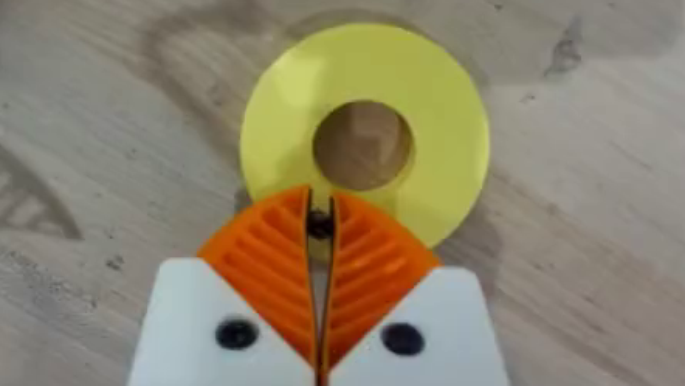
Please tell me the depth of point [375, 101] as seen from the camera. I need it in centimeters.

The depth is 21.1 centimeters.

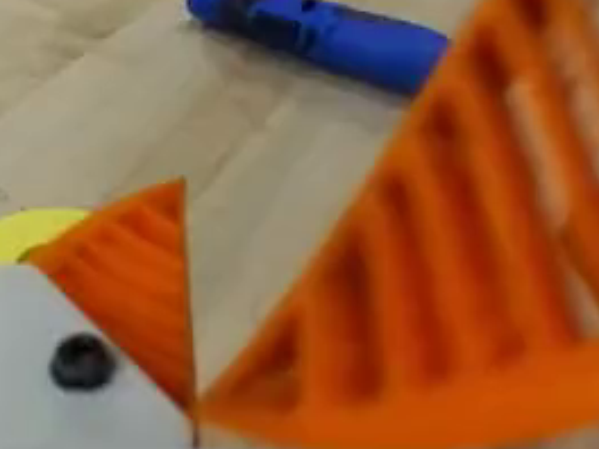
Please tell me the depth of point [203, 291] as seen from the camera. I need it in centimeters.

The depth is 39.4 centimeters.

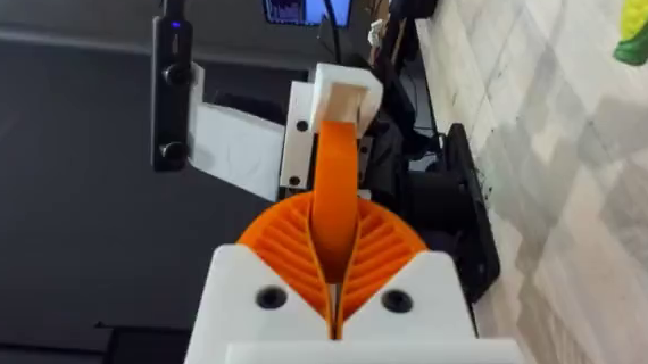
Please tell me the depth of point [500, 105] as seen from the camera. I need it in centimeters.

The depth is 39.6 centimeters.

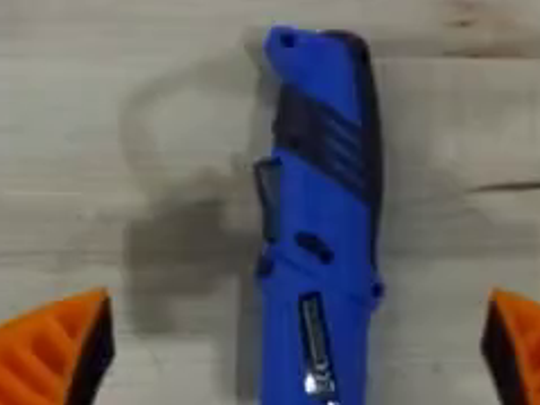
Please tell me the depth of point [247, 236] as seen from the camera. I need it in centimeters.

The depth is 37.0 centimeters.

